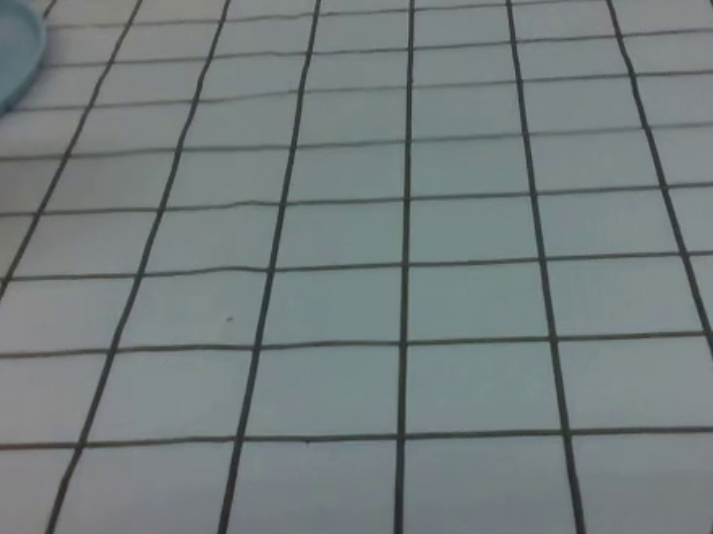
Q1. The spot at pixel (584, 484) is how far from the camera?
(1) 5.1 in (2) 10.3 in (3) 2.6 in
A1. 2

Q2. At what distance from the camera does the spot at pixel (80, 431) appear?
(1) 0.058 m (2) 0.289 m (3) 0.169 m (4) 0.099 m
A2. 2

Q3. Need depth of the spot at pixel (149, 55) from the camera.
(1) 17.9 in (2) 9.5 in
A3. 1

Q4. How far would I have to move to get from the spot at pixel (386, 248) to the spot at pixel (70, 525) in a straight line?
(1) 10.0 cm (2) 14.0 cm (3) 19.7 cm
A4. 2

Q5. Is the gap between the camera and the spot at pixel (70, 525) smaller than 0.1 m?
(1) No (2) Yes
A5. 1

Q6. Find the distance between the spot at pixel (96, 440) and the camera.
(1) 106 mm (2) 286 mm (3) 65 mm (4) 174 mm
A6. 2

